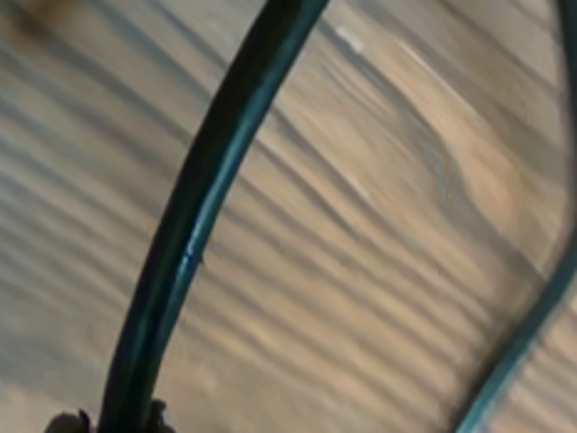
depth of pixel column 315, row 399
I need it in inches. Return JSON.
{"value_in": 6.3}

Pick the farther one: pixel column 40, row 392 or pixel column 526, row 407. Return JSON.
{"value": "pixel column 526, row 407"}

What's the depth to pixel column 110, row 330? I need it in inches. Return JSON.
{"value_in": 5.2}

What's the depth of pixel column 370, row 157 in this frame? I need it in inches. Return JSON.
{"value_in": 5.2}

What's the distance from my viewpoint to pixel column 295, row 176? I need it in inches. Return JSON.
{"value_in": 5.1}

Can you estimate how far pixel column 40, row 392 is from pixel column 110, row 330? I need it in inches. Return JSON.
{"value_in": 0.7}

